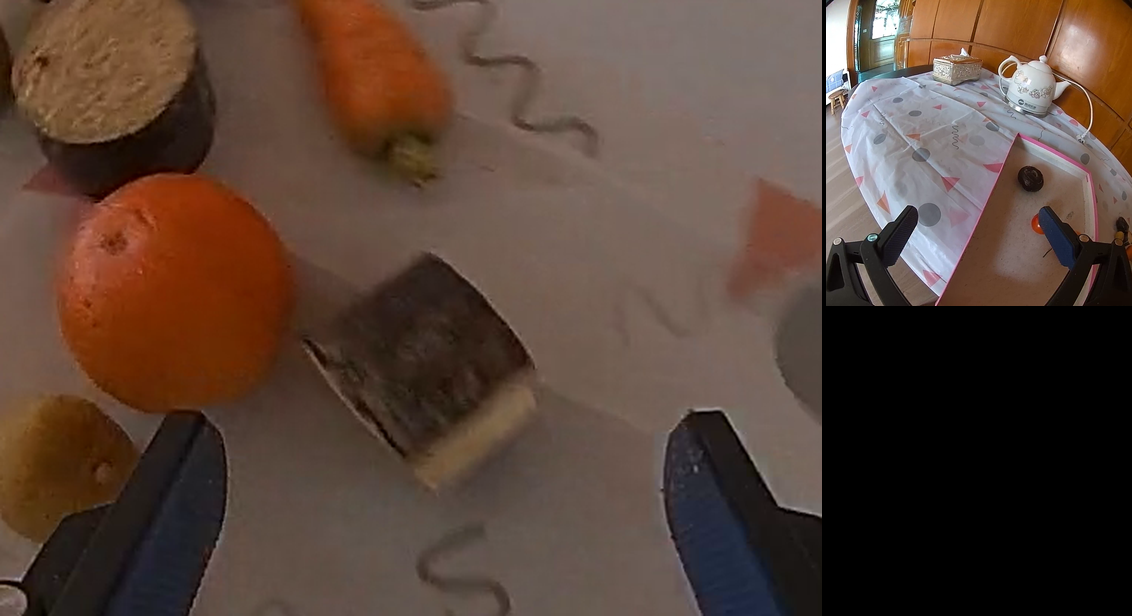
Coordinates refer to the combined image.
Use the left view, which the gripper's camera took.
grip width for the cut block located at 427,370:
0.024 m
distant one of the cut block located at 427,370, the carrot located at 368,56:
the carrot
